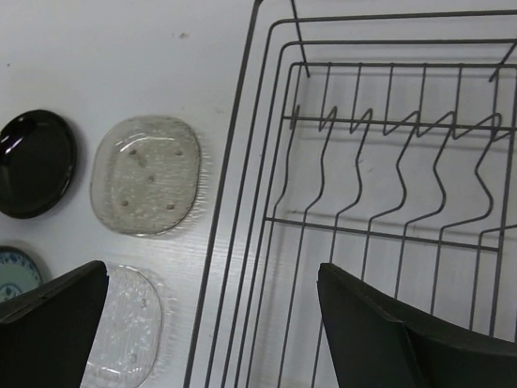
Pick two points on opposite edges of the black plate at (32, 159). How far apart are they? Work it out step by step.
True span ≈ 14.7 cm
Edges: (10, 215), (51, 113)
Span in the image = √((51 - 10)² + (215 - 113)²) = 110 px
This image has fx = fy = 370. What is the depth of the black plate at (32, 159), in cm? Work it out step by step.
Distance from the camera = focal length · true span / span in the image = 370 · 14.7 / 110 = 49.4 cm
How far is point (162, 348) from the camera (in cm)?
41.0
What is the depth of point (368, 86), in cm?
38.5
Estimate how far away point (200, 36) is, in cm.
45.9
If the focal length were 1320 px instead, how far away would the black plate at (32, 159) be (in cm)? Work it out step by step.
Distance from the camera = focal length · true span / span in the image = 1320 · 14.7 / 110 = 176.4 cm
